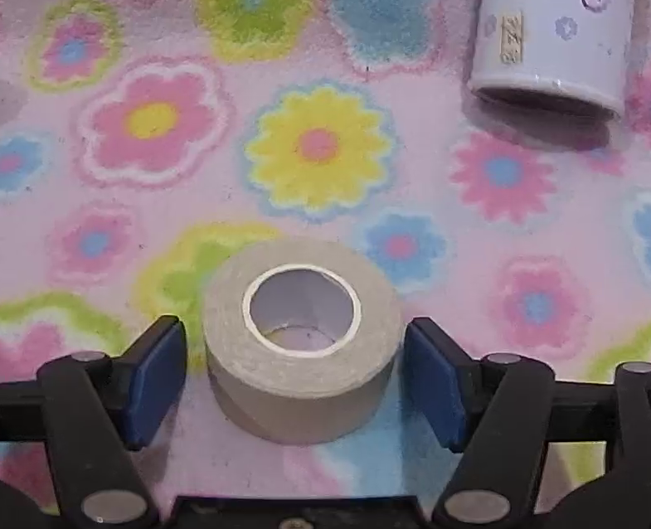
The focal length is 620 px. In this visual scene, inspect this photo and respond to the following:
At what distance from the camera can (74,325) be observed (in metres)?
0.167

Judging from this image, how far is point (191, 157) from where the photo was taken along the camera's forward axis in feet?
0.715

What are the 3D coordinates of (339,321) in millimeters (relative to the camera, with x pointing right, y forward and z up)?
(4, 161, -15)

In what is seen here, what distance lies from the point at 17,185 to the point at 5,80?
71 millimetres

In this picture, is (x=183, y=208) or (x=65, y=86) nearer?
(x=183, y=208)

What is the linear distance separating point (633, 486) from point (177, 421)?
0.115m

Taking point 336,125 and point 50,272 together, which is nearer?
point 50,272

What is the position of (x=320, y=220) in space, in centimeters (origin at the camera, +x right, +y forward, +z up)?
(-0.2, 20.1, 1.4)

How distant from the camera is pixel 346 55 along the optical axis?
25.0cm

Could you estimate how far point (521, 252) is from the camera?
7.60 inches

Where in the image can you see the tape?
(299, 350)

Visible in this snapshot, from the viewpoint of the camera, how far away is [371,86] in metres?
0.245

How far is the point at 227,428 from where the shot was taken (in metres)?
0.150

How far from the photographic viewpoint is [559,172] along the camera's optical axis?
218mm

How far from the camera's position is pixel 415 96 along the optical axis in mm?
244

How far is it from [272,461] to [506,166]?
0.137 meters

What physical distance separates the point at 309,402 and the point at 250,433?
0.083ft

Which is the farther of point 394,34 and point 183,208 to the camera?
point 394,34
